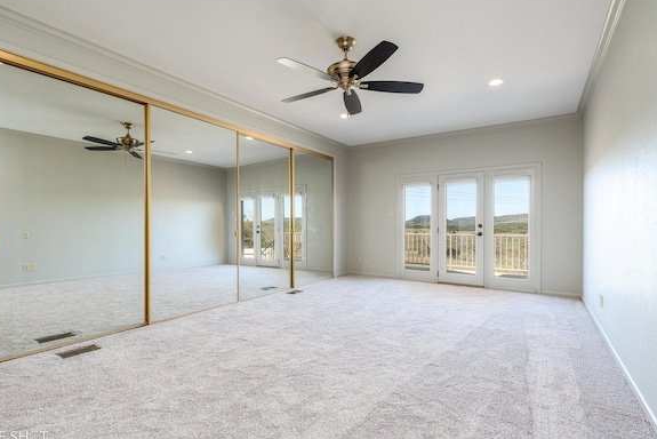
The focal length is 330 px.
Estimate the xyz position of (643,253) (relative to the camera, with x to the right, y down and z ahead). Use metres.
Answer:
(1.98, 0.21, 2.14)

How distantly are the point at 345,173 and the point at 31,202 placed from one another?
5382mm

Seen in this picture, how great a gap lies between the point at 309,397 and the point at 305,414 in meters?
0.20

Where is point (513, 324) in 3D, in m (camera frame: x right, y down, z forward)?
(2.07, 1.17, 3.76)

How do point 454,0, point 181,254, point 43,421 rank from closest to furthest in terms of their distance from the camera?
point 43,421, point 454,0, point 181,254

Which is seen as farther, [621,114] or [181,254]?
[181,254]

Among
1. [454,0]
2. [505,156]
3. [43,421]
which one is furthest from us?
[505,156]

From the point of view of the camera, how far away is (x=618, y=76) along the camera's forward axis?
111 inches

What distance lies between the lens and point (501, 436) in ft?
5.75

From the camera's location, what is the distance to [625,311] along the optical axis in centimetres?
255

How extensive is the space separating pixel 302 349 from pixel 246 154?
316cm

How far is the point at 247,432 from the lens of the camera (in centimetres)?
175

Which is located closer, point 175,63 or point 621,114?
point 621,114

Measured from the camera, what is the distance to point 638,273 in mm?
2251

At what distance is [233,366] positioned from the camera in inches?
102

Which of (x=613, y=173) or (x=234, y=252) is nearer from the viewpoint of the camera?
(x=613, y=173)

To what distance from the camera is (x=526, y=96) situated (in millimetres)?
4480

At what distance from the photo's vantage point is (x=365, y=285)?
6.04 metres

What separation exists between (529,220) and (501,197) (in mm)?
574

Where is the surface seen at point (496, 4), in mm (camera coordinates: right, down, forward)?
(1266, -1625, 2595)

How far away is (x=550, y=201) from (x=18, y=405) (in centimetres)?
650

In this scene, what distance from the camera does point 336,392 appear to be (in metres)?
2.19

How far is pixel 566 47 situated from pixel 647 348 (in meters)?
2.70
